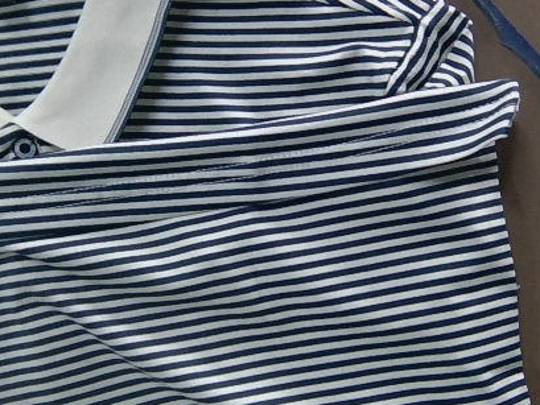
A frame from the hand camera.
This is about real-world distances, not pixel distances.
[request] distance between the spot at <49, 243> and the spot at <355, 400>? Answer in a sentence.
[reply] Measured point to point, the spot at <49, 243> and the spot at <355, 400> are 16.3cm apart.
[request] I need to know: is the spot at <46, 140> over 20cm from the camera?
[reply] yes
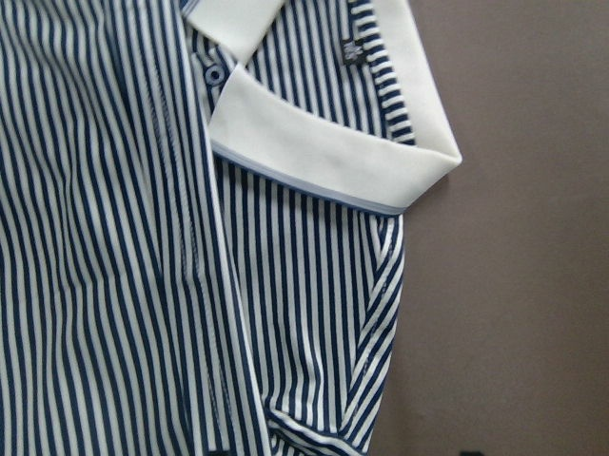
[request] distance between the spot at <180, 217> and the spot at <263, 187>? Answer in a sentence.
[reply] Measured point to point, the spot at <180, 217> and the spot at <263, 187> are 4.5cm apart.
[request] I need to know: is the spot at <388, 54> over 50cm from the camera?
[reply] no
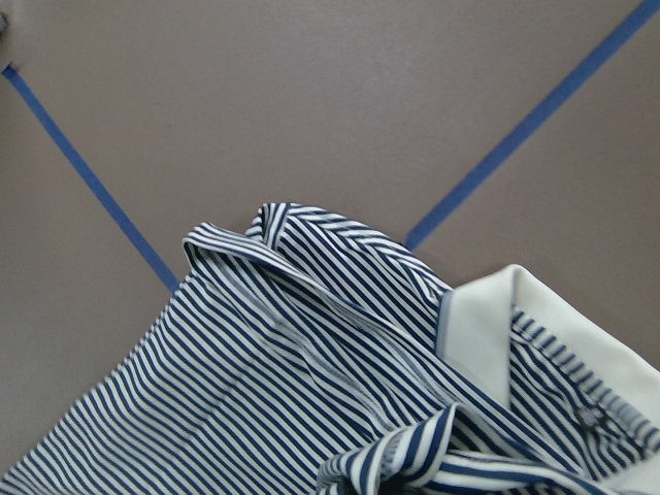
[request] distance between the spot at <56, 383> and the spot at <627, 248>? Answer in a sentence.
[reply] Measured point to point, the spot at <56, 383> and the spot at <627, 248> are 38.3cm apart.
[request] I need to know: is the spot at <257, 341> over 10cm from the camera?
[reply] yes
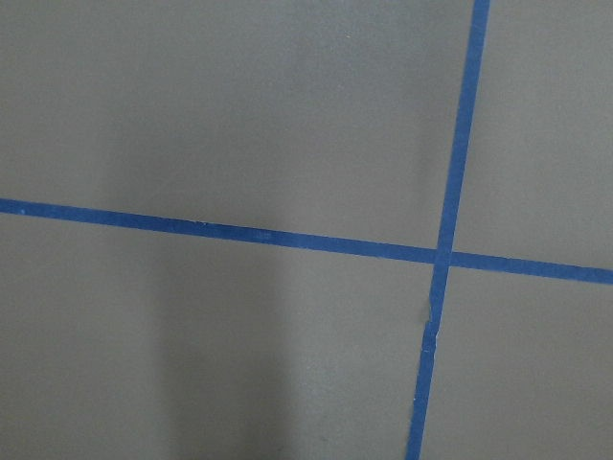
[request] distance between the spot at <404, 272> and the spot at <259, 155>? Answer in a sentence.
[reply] Measured point to point, the spot at <404, 272> and the spot at <259, 155> are 12.6cm apart.
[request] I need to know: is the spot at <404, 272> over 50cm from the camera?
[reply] no
